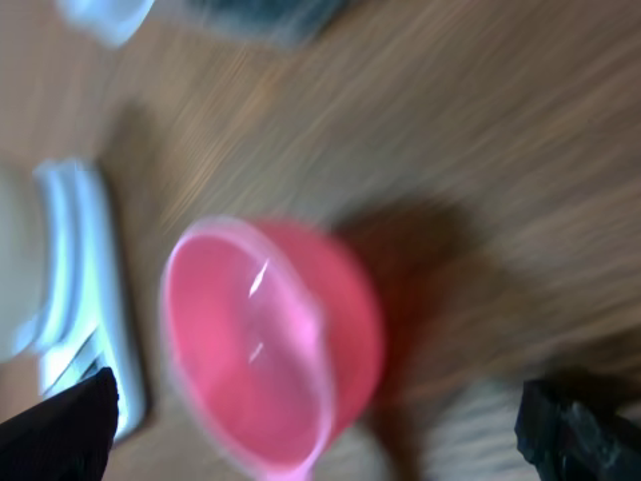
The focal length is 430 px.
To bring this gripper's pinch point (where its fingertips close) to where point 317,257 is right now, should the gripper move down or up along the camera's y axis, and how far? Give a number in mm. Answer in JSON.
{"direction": "up", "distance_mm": 30}

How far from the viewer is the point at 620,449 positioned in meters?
0.066

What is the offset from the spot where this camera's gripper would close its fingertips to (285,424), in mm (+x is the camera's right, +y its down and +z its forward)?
(-12, 22, 39)

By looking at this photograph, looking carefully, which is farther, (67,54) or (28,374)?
(28,374)

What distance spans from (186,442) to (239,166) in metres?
0.140

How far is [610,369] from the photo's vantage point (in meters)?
0.087

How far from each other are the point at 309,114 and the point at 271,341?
82 millimetres

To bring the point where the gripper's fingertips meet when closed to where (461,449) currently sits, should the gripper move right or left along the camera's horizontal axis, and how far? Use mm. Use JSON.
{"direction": "right", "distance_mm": 35}

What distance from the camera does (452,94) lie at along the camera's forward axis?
0.378 feet

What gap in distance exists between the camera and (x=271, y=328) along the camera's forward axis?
0.152 m

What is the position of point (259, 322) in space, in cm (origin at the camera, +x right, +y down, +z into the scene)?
(-2.2, 2.9, 15.5)

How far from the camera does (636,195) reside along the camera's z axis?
0.085 metres

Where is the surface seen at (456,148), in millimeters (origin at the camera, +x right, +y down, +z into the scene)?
(36, -24, 114)

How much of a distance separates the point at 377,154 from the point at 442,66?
31mm

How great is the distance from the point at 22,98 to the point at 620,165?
0.694m

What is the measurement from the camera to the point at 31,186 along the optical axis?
0.294 metres

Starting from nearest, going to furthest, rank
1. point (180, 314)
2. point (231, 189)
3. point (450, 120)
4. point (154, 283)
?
point (450, 120)
point (180, 314)
point (231, 189)
point (154, 283)

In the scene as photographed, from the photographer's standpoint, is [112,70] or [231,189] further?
[112,70]

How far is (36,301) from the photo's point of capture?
27.8 centimetres

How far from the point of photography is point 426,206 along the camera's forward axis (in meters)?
0.120

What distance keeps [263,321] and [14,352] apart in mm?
232

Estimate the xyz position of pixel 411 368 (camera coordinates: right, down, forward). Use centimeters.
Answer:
(2.6, 3.6, 12.2)

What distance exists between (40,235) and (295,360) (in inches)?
8.76

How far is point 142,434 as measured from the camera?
0.255 meters

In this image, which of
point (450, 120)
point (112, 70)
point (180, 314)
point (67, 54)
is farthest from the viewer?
point (67, 54)

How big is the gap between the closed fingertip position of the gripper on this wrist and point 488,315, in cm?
4.5

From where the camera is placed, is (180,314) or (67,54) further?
(67,54)
